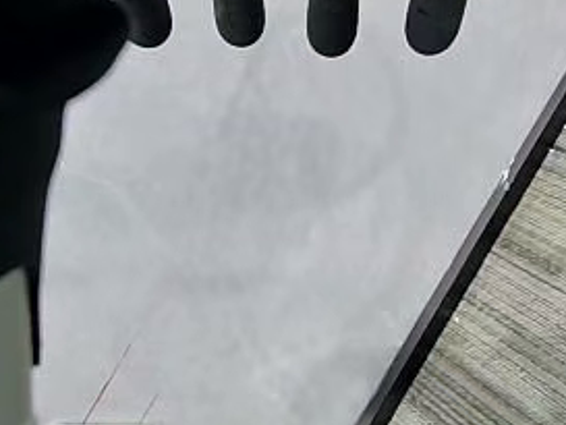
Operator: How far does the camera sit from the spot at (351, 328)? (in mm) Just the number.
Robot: 610
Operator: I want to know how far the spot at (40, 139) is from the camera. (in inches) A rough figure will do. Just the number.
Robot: 3
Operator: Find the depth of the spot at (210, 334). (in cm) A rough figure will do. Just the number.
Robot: 49
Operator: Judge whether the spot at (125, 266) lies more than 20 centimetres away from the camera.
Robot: yes
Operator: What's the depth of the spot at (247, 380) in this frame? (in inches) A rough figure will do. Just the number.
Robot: 21
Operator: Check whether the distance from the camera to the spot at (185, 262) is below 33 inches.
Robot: yes
